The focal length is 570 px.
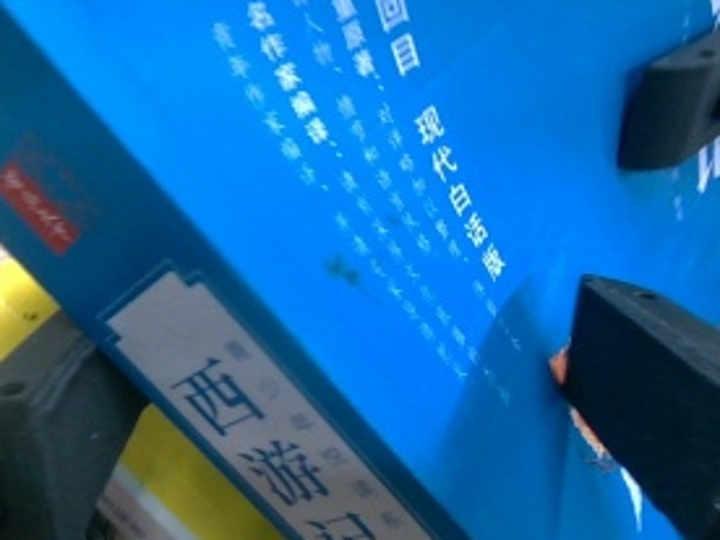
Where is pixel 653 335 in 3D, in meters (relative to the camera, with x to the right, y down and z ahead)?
(0.037, 0.008, 0.075)

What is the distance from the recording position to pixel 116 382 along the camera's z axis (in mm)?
74

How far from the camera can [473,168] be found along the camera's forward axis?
0.095m

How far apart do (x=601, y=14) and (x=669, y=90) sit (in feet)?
0.064

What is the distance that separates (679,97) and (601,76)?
0.051 feet

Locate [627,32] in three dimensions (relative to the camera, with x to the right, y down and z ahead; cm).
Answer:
(5.1, -4.6, 11.5)

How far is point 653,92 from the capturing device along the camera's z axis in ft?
0.374

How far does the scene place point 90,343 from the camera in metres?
0.069

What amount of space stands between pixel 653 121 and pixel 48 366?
0.115 metres

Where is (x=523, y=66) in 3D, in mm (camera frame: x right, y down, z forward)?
(27, -34, 98)

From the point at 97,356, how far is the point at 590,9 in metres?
0.102

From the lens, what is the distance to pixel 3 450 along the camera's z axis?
6.0 cm

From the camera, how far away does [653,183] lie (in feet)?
0.434

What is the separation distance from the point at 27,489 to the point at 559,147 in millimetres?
98

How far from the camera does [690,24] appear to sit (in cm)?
13.0

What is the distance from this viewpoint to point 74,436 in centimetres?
6.6

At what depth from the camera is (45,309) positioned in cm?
11.7
